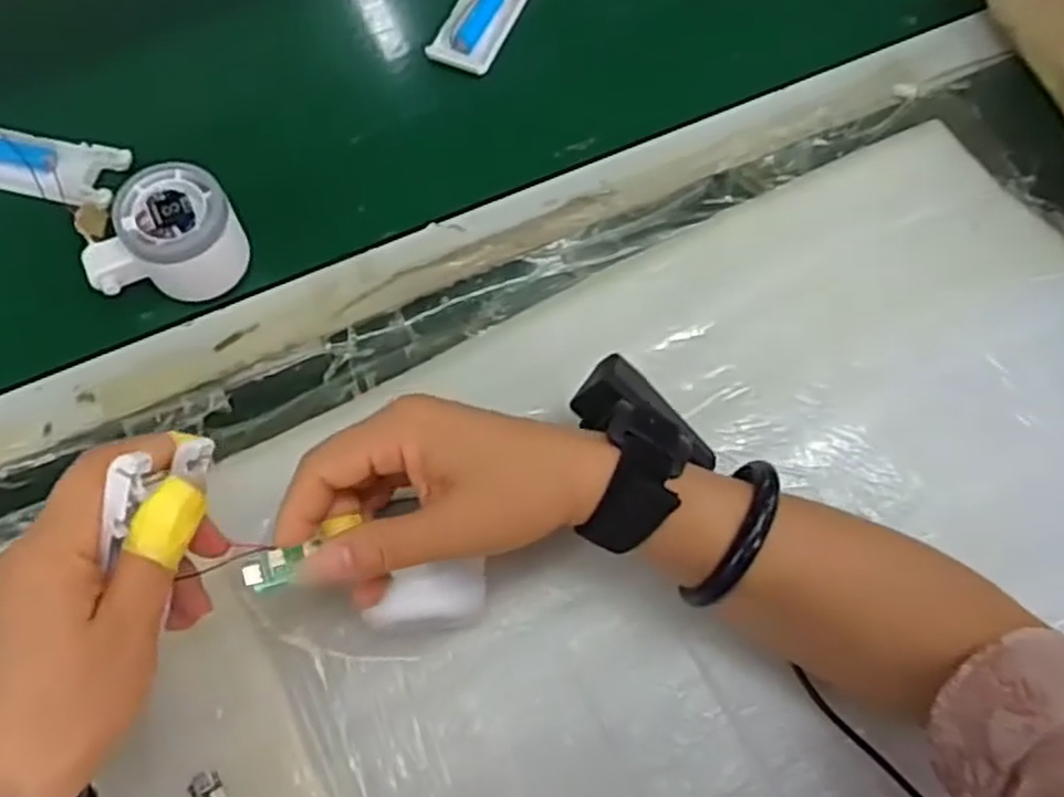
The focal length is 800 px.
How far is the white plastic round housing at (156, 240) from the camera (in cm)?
44.3
